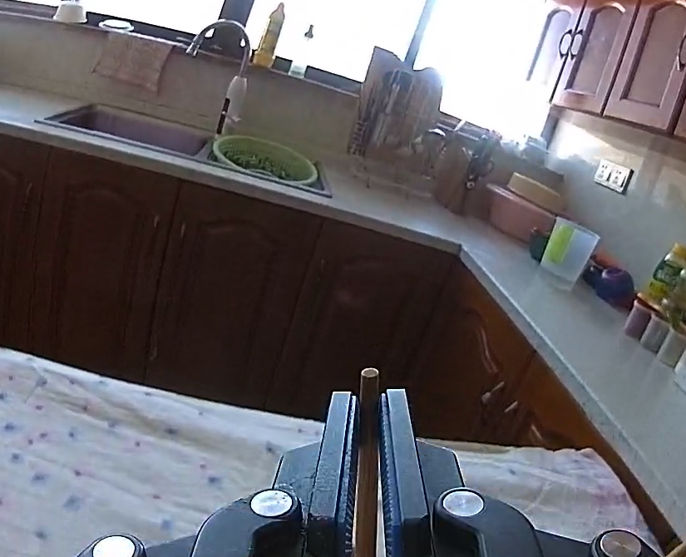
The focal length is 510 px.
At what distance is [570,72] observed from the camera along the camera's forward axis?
1.394 metres

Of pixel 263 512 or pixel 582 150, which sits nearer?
pixel 263 512

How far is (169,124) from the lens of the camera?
1504 mm

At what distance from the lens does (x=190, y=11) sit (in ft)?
5.327

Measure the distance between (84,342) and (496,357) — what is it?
1.050 meters

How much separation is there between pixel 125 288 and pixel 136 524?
3.222ft

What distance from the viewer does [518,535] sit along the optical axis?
6.5 cm

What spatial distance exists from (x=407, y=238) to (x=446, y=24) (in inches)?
39.82

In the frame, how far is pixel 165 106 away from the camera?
154.4 centimetres

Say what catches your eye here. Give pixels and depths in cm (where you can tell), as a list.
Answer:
- grey counter (471, 237)
- wooden chopstick (364, 528)
- flower-print cloth (38, 478): 33.9 cm

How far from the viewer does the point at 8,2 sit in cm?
142.4

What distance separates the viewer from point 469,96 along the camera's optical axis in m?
1.841

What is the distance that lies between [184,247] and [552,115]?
1.530m

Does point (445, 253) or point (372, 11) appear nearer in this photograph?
point (445, 253)

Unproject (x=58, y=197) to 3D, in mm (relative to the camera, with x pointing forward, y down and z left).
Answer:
(1113, -197, 699)

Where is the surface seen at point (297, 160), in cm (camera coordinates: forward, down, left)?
(143.6, -33.7, 13.2)

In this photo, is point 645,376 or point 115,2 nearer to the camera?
point 645,376

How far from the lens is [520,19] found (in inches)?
67.98
